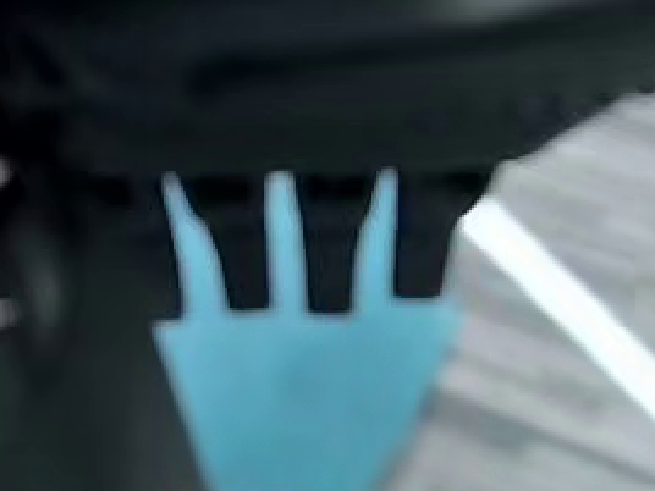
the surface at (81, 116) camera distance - 6.7 centimeters
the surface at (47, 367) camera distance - 7.4 centimeters
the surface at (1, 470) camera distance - 7.2 centimeters
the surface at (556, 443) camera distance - 64.8 centimeters
